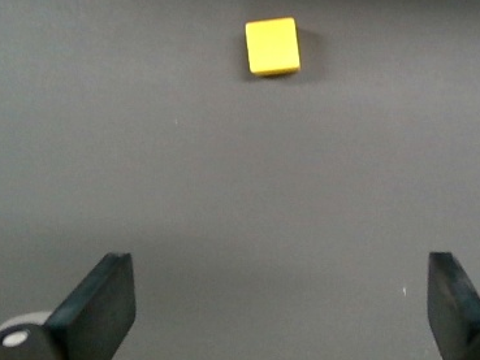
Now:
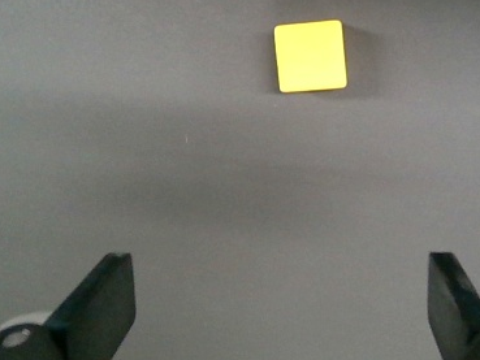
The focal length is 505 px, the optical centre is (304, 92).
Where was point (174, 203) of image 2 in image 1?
[166, 174]
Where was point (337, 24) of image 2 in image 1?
[291, 20]
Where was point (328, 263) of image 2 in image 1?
[292, 217]
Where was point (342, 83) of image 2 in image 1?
[297, 64]
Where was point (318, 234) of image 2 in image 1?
[282, 193]
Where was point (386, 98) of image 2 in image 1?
[331, 82]
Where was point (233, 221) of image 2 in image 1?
[214, 186]
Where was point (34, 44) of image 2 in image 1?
[54, 50]
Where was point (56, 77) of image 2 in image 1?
[71, 75]
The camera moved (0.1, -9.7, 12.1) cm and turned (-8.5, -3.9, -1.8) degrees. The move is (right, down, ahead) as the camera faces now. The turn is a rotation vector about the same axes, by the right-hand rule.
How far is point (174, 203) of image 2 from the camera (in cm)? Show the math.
Same point in image 1: (166, 174)
Lens distortion: small
Without the rotation = (166, 174) rotated by (8.5, 3.9, 1.8) degrees = (203, 94)
Shift in y = 94 − 203 = -109 px
Pixels from centre = 94 − 92 = 2 px
Depth = (focal length × move down − pixels from centre × move ahead) / shift = (505 × (-9.7) − 2 × 12.1) / (-109) = (-4898.5 − 24.2) / (-109) = -4922.7 / (-109) = 45.2 cm
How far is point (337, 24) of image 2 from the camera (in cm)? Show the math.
Same point in image 1: (291, 20)
Lens distortion: small
Without the rotation = (291, 20) rotated by (8.5, 3.9, 1.8) degrees = (329, -59)
Shift in y = -59 − 24 = -83 px
Pixels from centre = -59 − 92 = -151 px
Depth = (focal length × move down − pixels from centre × move ahead) / shift = (505 × (-9.7) − (-151) × 12.1) / (-83) = (-4898.5 − (-1827.1)) / (-83) = -3071.4 / (-83) = 37.0 cm
